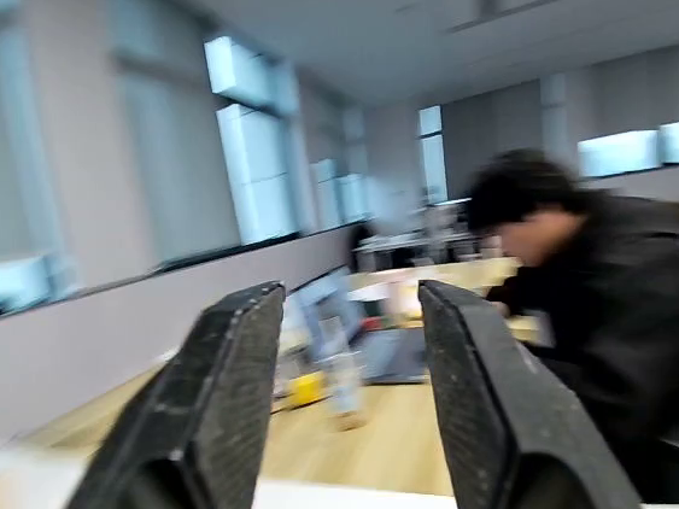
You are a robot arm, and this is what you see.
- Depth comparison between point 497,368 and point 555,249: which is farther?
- Farther: point 555,249
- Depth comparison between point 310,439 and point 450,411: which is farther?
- Farther: point 310,439
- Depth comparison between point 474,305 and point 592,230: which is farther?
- Farther: point 592,230
